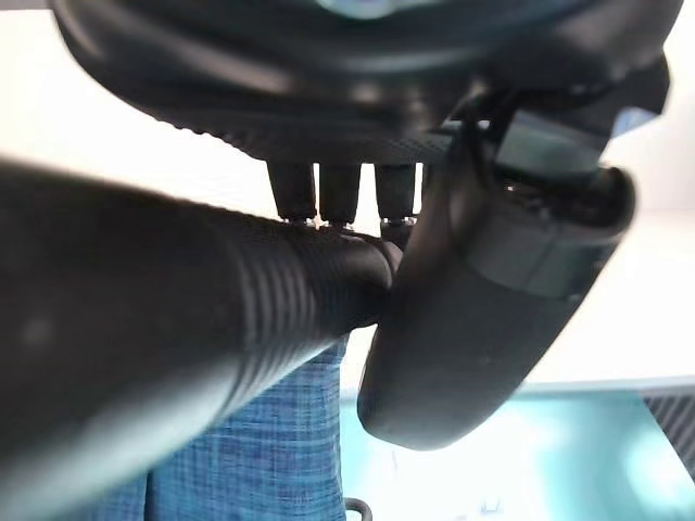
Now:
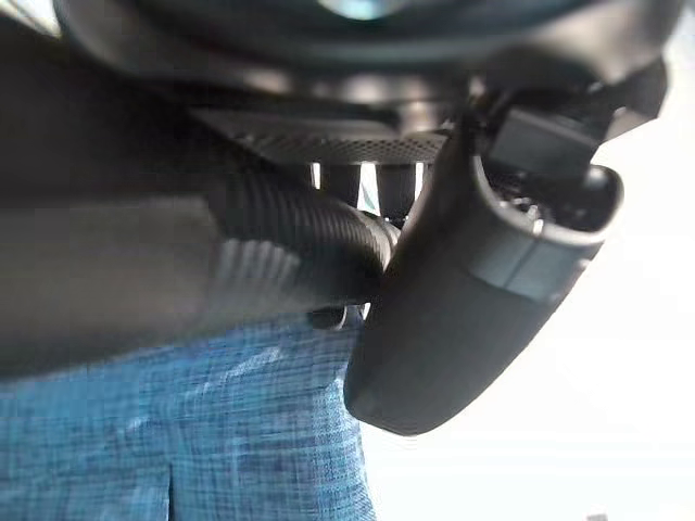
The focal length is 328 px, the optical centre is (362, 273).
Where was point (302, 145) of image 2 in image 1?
on the gripper
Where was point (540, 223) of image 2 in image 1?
moved
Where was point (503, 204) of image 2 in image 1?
moved
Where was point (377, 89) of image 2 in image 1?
on the gripper
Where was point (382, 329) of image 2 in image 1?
on the gripper
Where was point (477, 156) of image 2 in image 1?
on the gripper
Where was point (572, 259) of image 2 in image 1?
on the gripper
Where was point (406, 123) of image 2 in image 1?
on the gripper
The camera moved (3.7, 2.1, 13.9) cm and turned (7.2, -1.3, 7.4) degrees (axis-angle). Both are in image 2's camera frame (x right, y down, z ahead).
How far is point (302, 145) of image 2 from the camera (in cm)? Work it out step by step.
Match in image 1: it moves with the camera, so can't triangulate
Estimated depth ≈ 7.5 cm
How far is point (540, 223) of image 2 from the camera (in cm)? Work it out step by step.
Match in image 1: it moved, so can't triangulate
Estimated depth ≈ 5.0 cm
